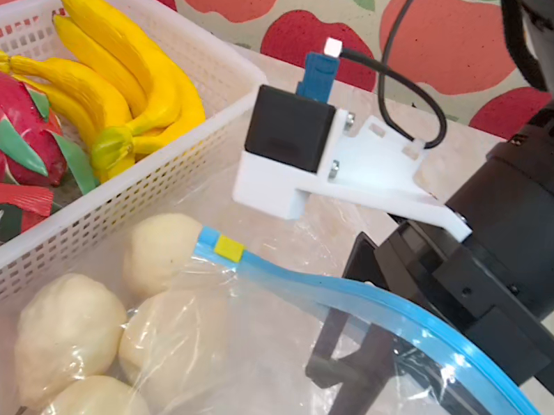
Query: Is the distance from the camera to the pale pears at (175, 340) greater than the distance to the blue zip strip at (419, 331)? (yes/no)
Result: yes
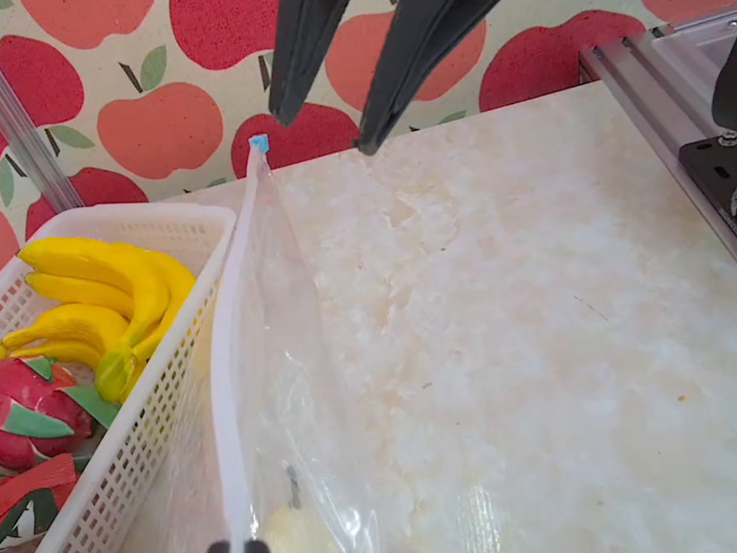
Query: Is the distance from the camera to point (120, 474) greater than the distance to point (714, 316)? (yes/no)
Result: no
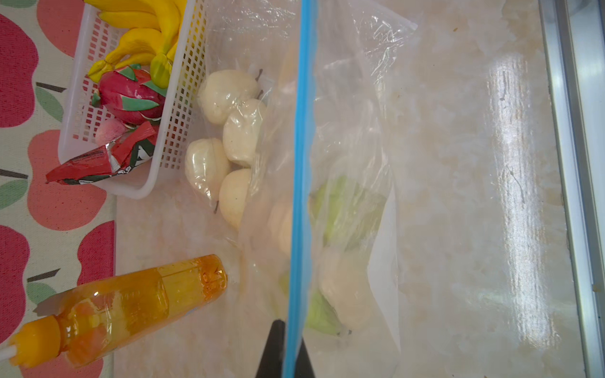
Query: Is the distance from the camera to point (55, 351) greater than the distance to point (479, 112)? (yes/no)
Result: no
